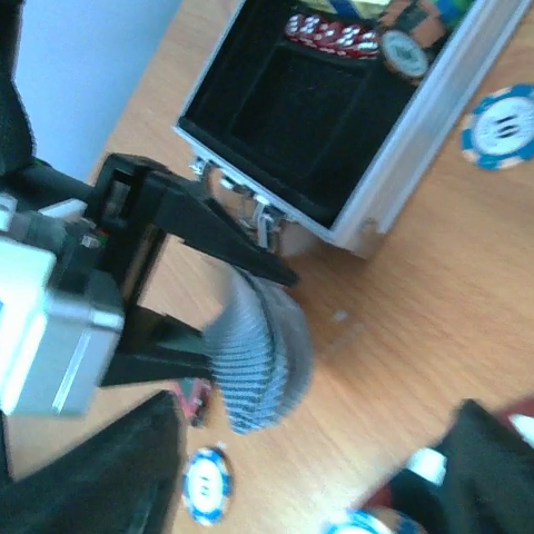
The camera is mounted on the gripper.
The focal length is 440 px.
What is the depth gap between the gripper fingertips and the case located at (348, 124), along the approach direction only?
about 17.4 cm
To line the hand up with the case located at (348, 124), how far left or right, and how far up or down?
right 1.5 cm; up 3.2 cm
